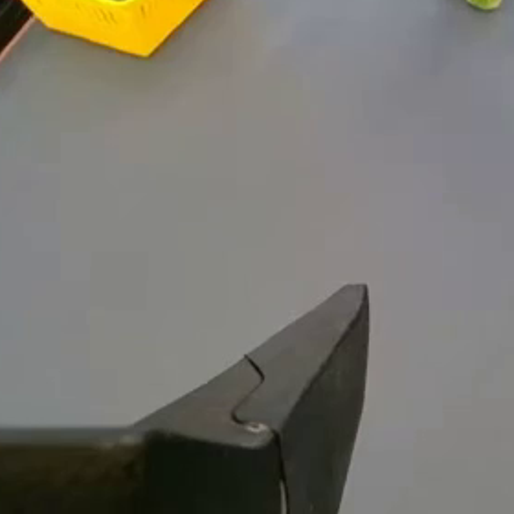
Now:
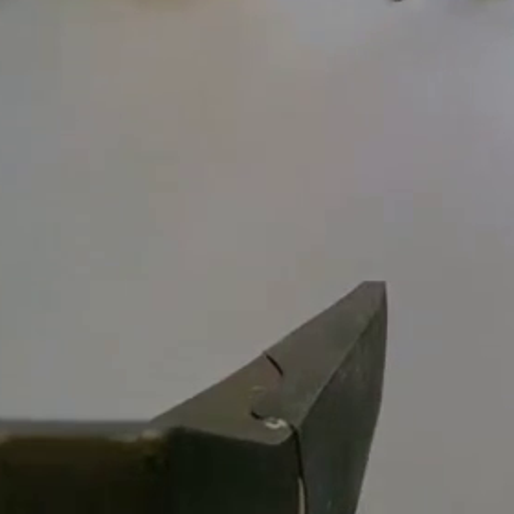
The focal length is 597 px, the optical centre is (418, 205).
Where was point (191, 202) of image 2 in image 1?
[202, 312]
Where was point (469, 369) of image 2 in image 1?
[508, 468]
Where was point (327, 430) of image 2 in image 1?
on the gripper
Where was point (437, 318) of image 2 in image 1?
[470, 411]
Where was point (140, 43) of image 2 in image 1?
[131, 132]
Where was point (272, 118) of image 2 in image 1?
[275, 199]
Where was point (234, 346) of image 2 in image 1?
hidden
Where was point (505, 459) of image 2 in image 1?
out of view
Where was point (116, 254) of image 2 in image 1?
[131, 383]
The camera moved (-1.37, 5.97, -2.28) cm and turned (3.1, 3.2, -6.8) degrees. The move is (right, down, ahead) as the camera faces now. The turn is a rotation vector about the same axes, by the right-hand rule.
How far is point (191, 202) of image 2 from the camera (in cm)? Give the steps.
Match in image 1: (202, 312)
Lens distortion: small
With the camera's turn undone = (202, 312) rotated by (-3.1, -3.2, 6.8) degrees = (147, 319)
Parallax in y = 319 - 202 = 117 px
Pixels from centre = 319 - 205 = 114 px
Depth = (focal length * move down - pixels from centre * move ahead) / parallax = (597 * 5.97 - 114 * (-2.28)) / 117 = (3564.09 - (-259.92)) / 117 = 3824.01 / 117 = 32.7 cm
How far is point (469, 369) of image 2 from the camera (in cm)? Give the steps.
Match in image 1: (508, 468)
Lens distortion: small
With the camera's turn undone = (508, 468) rotated by (-3.1, -3.2, 6.8) degrees = (442, 513)
Parallax in y = 513 - 369 = 144 px
Pixels from centre = 513 - 205 = 308 px
Depth = (focal length * move down - pixels from centre * move ahead) / parallax = (597 * 5.97 - 308 * (-2.28)) / 144 = (3564.09 - (-702.24)) / 144 = 4266.33 / 144 = 29.6 cm
